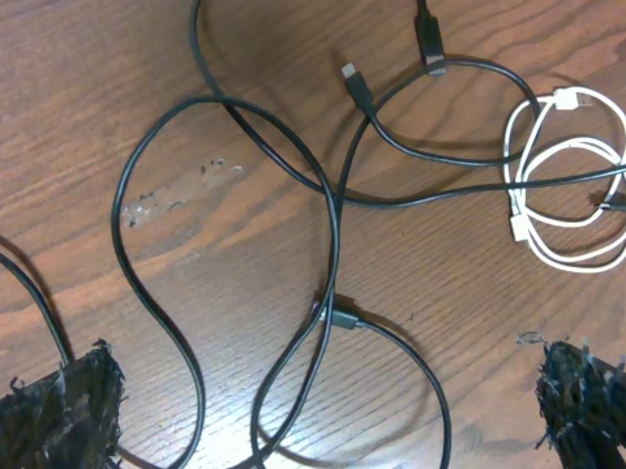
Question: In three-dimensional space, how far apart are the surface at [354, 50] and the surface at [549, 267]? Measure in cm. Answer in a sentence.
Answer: The vector from the surface at [354, 50] to the surface at [549, 267] has a length of 20.4 cm.

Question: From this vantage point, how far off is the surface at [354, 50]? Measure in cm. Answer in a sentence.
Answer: Measured from the camera, the surface at [354, 50] is 28.8 cm away.

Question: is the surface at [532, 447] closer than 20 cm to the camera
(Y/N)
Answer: N

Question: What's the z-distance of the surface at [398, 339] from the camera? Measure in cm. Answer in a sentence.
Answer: The surface at [398, 339] appears at a camera distance of 27.2 cm.

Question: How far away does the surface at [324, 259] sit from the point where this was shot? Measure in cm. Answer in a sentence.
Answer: The surface at [324, 259] is at a depth of 28.1 cm.

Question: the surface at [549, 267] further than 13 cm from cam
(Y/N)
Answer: Y

